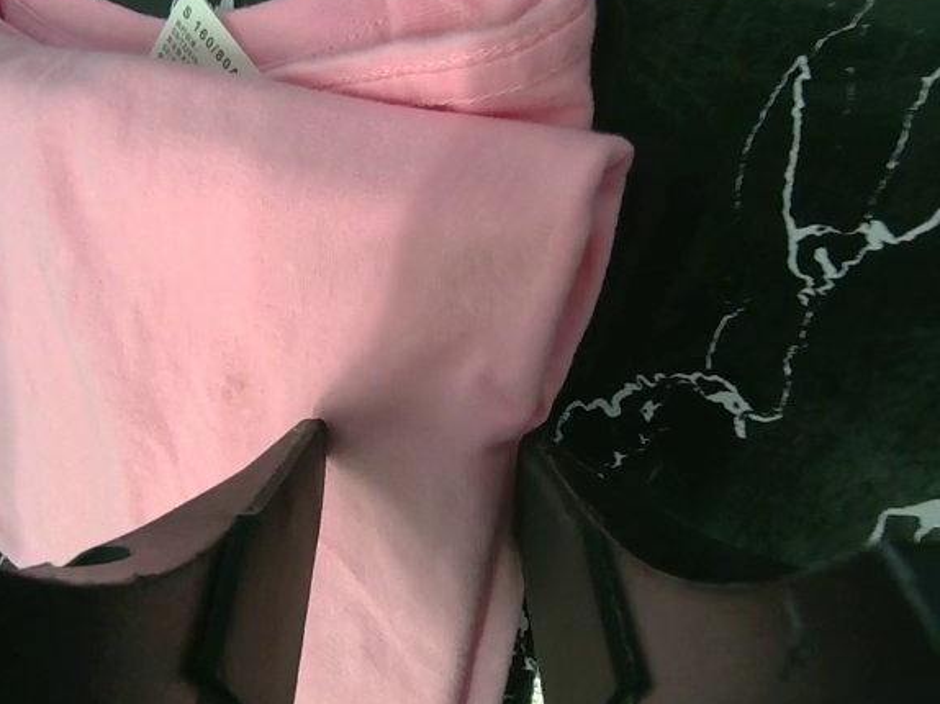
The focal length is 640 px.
**If you cut the photo in half but wanted to keep the white label seen at x=195, y=38, which half would you throw away, right or left?**
Right

**If this photo were flipped vertically, would the white label seen at x=195, y=38 appear on the left or right side of the gripper?**
Left

